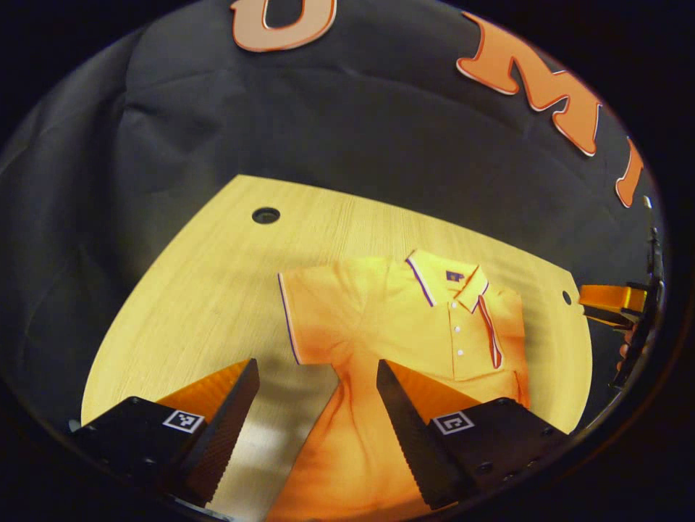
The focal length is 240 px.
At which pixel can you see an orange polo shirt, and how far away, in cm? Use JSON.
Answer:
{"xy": [406, 326], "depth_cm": 30.8}

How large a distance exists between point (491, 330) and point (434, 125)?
1.372 ft

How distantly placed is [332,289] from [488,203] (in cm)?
41.3

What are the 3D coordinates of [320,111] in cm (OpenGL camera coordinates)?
(-3.9, 31.2, -33.9)

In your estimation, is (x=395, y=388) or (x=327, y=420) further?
(x=327, y=420)

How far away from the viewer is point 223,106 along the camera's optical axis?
316mm

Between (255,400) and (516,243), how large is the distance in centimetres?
70.5

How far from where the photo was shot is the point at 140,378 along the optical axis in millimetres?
167

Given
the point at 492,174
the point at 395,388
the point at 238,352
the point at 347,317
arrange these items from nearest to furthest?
the point at 395,388 < the point at 238,352 < the point at 347,317 < the point at 492,174

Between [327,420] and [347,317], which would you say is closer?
[327,420]

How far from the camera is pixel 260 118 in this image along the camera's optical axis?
35.2cm

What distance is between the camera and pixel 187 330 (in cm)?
23.9

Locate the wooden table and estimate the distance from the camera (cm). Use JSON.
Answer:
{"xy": [203, 290], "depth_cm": 28.6}

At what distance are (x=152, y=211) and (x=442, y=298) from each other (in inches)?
27.67

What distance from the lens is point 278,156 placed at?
1.416 feet

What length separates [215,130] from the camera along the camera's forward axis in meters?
0.360

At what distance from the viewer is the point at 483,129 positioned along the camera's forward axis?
1.028 feet

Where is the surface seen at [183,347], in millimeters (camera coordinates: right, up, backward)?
(-207, -127, -222)

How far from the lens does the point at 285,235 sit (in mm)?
394
